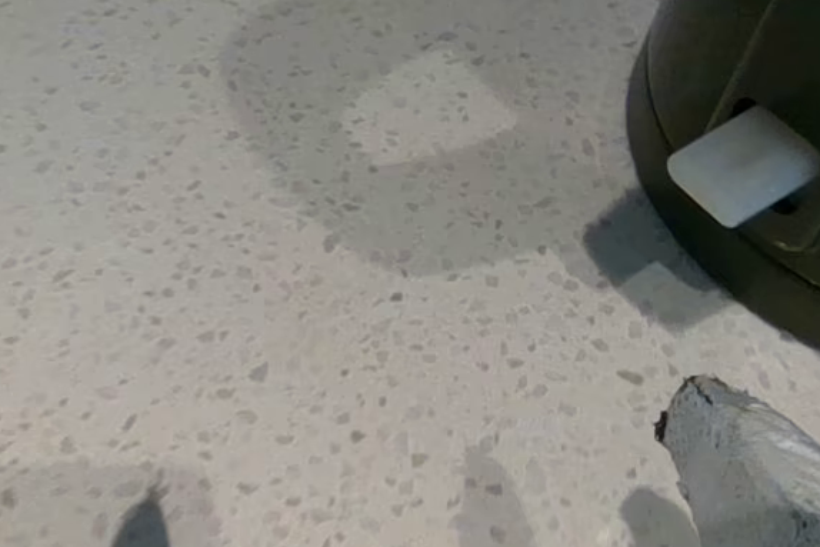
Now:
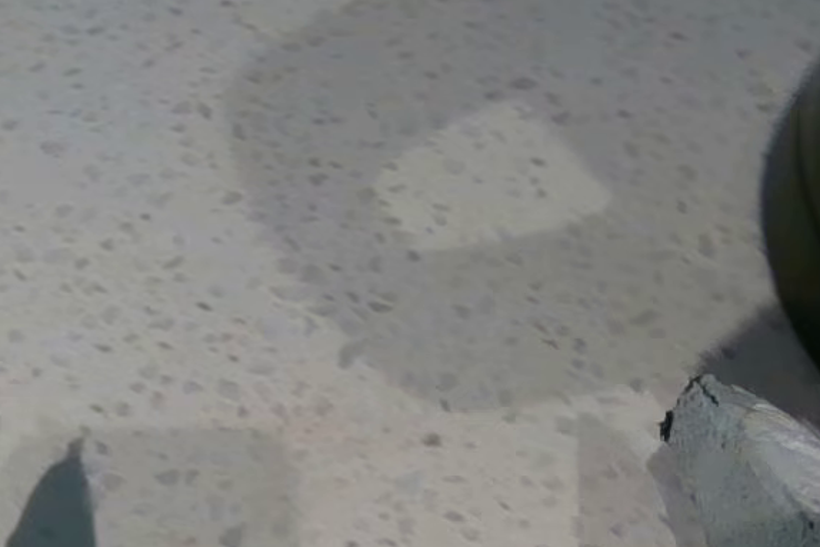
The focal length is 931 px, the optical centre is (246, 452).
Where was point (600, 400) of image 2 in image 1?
[516, 261]
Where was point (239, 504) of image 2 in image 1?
[261, 351]
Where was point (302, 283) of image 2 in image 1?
[292, 194]
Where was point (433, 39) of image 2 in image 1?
[376, 6]
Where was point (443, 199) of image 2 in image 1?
[393, 126]
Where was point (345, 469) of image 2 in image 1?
[335, 321]
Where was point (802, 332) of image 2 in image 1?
[657, 204]
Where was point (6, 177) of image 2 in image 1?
[54, 130]
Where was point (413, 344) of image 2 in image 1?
[378, 232]
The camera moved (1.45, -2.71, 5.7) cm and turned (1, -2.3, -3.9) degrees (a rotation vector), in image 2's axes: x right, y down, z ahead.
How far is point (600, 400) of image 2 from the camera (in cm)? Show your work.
Same point in image 1: (516, 261)
Lens distortion: small
Without the rotation = (516, 261) rotated by (-1, 2.3, 3.9) degrees = (568, 296)
Shift in y = 296 − 400 = -104 px
Pixels from centre = 296 − 452 = -156 px
Depth = (focal length × move down − pixels from centre × move ahead) / shift = (931 × (-2.71) − (-156) × 5.7) / (-104) = (-2523.01 − (-889.2)) / (-104) = -1633.81 / (-104) = 15.7 cm
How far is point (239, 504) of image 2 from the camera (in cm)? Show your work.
Same point in image 1: (261, 351)
Lens distortion: small
Without the rotation = (261, 351) rotated by (-1, 2.3, 3.9) degrees = (305, 370)
Shift in y = 370 − 504 = -134 px
Pixels from centre = 370 − 452 = -82 px
Depth = (focal length × move down − pixels from centre × move ahead) / shift = (931 × (-2.71) − (-82) × 5.7) / (-134) = (-2523.01 − (-467.4)) / (-134) = -2055.61 / (-134) = 15.3 cm
